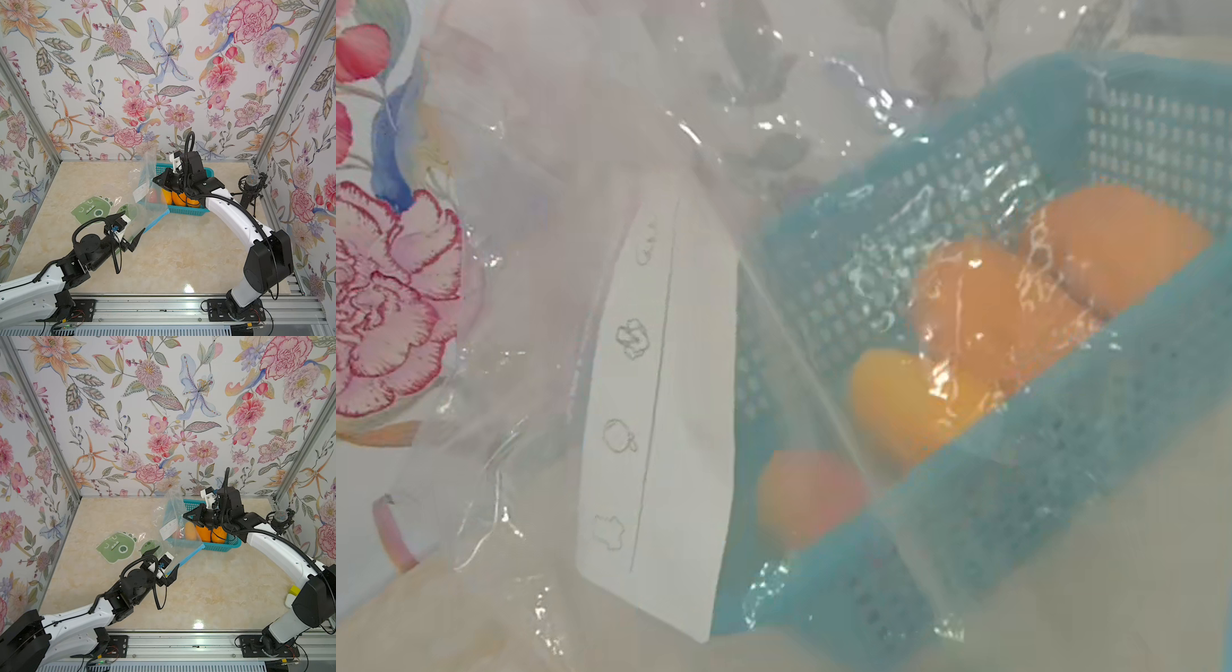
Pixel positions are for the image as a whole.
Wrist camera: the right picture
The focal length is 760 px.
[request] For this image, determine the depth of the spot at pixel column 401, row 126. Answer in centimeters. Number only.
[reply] 52.3
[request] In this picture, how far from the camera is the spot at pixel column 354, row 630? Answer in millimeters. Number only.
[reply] 542
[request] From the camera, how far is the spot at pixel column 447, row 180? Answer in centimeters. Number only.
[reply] 54.2
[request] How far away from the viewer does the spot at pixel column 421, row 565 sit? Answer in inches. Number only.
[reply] 22.2
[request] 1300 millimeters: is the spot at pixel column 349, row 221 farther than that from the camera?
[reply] no
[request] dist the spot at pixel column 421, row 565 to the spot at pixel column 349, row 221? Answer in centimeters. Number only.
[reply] 21.6
